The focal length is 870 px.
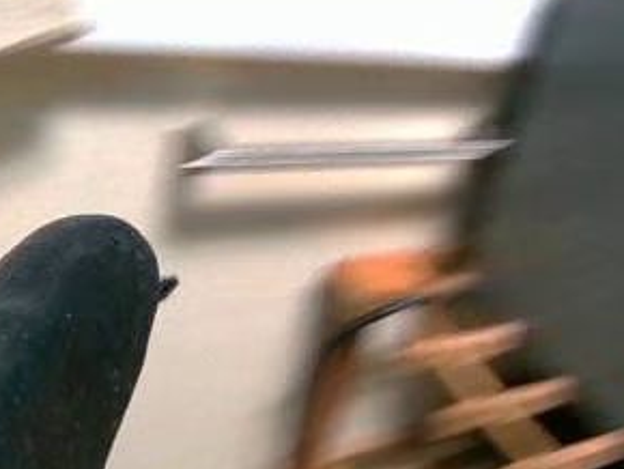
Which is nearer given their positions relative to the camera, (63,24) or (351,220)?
(63,24)

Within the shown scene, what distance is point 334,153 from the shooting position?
448mm

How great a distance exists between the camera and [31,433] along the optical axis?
0.228 ft

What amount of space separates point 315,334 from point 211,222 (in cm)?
12.3

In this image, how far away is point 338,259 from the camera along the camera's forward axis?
513mm

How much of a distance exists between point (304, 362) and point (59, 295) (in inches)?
18.97

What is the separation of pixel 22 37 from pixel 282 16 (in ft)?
0.391

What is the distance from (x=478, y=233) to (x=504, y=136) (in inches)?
2.40

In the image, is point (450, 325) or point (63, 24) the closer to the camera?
point (63, 24)

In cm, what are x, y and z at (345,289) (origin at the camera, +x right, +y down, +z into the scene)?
(2.0, 3.1, 49.6)

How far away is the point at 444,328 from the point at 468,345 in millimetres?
23

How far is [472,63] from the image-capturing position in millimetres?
467

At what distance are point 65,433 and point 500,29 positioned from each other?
41.5cm

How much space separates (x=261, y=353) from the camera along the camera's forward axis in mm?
532

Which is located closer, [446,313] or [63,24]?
[63,24]

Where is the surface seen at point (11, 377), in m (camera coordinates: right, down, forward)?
(-0.023, 0.011, 0.068)

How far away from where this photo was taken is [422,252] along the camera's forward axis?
0.536 meters

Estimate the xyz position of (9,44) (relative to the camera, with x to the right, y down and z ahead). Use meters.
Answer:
(-0.111, -0.071, 0.321)

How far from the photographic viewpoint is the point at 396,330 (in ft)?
1.652

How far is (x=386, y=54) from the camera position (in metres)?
0.430

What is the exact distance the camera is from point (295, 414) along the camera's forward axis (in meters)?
0.581
